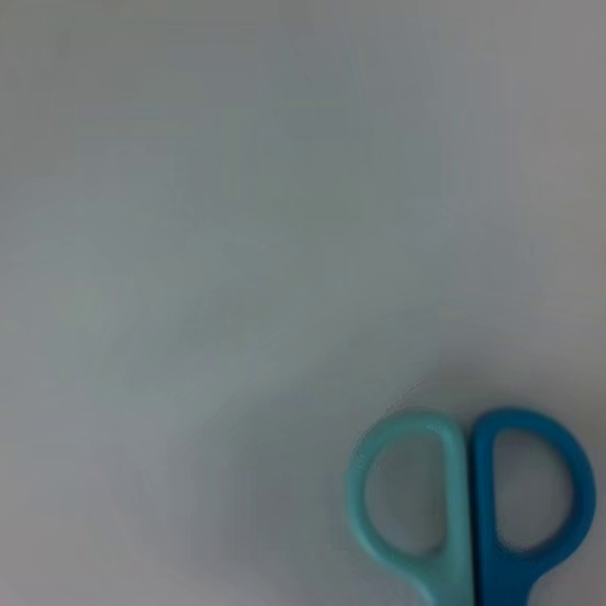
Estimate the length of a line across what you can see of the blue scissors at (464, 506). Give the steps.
Real span ≈ 5.1 cm
Opposite edges: (349, 506), (595, 506)
Apparent span = 595 - 349 = 246 px
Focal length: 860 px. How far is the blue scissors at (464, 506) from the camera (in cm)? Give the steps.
Distance = focal length × real span / apparent span = 860 × 5.1 / 246 = 17.8 cm
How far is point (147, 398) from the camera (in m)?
0.193
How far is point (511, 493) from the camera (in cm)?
18.7
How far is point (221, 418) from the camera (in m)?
0.191
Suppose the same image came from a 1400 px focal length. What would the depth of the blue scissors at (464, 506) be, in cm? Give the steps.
Distance = focal length × real span / apparent span = 1400 × 5.1 / 246 = 29.0 cm
